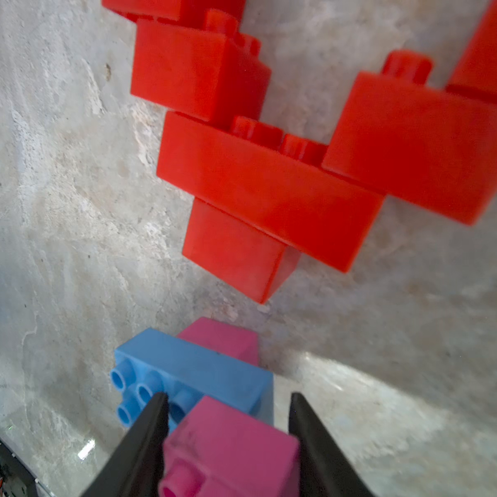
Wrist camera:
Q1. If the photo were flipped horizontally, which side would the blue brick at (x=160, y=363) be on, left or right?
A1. right

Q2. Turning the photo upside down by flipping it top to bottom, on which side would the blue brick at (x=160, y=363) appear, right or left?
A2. left

